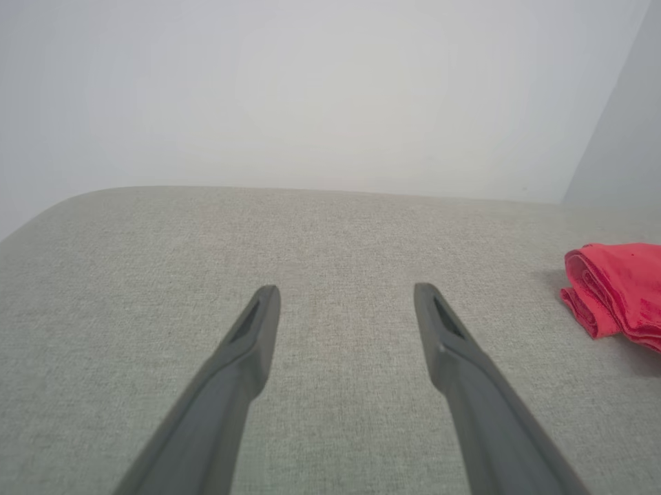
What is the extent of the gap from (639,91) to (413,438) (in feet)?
2.621

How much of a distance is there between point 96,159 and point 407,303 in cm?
64.6

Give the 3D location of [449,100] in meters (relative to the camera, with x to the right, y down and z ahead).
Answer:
(0.219, -0.270, 0.594)

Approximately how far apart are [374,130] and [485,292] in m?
0.429

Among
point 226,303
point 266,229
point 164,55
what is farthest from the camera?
point 164,55

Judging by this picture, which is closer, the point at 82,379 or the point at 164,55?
the point at 82,379

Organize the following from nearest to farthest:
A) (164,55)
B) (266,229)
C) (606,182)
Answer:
(266,229), (164,55), (606,182)

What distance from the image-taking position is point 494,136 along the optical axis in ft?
2.079

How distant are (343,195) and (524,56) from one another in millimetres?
427

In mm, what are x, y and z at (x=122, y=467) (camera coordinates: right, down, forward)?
(-104, 111, 175)

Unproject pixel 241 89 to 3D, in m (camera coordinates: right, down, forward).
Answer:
(-0.151, -0.271, 0.574)

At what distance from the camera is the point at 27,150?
2.032ft

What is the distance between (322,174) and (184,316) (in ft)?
1.512

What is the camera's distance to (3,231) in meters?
0.706

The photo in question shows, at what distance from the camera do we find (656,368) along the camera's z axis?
22.6 centimetres

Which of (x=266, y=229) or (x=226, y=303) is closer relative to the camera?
(x=226, y=303)

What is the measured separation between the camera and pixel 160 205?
413 mm

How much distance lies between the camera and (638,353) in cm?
23.6

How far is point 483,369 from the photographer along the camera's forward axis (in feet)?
0.226

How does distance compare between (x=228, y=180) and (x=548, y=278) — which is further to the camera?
(x=228, y=180)

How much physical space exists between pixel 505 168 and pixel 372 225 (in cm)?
45.6

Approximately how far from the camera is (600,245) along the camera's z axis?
0.269 m

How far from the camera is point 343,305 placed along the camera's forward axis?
26.6cm
